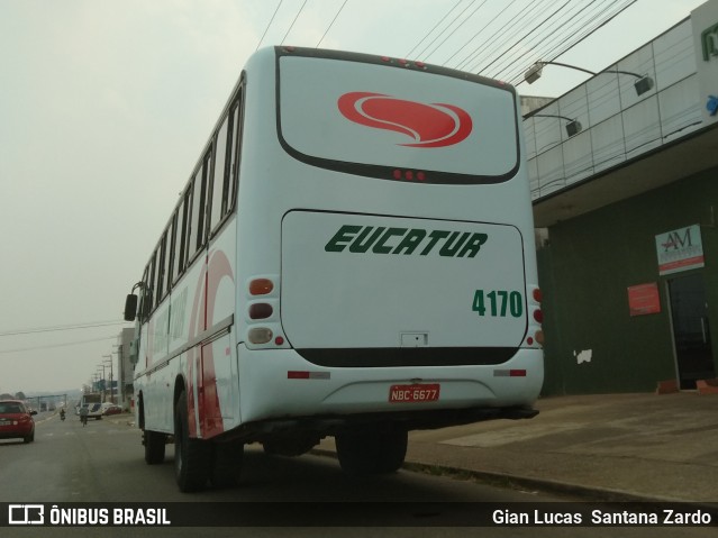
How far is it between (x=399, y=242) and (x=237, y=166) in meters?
1.50

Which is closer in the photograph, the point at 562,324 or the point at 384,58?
the point at 384,58

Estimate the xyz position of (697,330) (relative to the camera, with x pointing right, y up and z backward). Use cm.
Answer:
(776, -142, -1728)

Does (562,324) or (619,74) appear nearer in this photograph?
(619,74)

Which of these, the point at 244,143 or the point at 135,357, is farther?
the point at 135,357

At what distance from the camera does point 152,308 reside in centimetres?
1293

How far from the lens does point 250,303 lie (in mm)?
5794

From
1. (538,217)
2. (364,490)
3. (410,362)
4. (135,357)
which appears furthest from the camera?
(538,217)

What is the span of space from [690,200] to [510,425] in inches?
295

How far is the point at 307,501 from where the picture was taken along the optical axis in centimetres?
793

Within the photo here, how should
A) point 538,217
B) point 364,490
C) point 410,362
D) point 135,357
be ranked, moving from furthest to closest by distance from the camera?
point 538,217, point 135,357, point 364,490, point 410,362

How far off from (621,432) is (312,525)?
5741 millimetres

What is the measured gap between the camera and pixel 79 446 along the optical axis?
21.3 m

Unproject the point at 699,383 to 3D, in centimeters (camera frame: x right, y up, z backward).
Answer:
(724, -244, -1601)

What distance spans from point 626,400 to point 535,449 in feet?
23.6

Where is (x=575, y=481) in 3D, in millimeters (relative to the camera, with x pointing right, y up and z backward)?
(2122, -2078, -7370)

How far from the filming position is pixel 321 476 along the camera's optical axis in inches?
406

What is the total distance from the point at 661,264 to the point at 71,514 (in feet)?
48.0

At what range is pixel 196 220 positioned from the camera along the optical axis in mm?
8548

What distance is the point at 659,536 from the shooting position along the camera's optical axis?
5.52 metres

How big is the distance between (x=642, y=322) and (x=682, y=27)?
7023 mm

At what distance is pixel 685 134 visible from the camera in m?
15.0

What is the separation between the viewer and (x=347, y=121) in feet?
20.7
